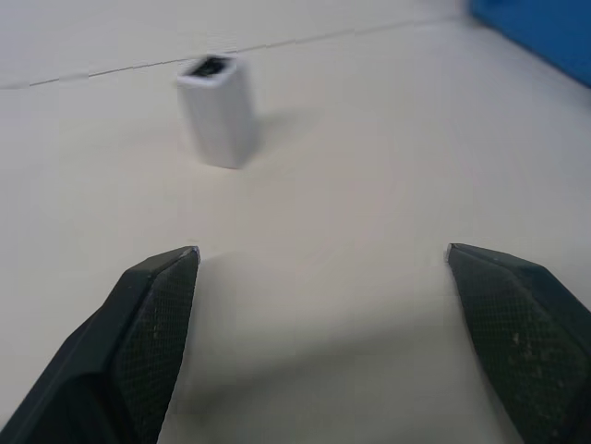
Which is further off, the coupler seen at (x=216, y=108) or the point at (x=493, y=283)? coupler seen at (x=216, y=108)
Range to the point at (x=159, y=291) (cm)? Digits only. 7.3
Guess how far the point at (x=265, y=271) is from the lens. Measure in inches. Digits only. 4.0
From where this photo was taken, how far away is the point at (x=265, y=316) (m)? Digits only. 0.094
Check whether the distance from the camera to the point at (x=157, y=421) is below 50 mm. No
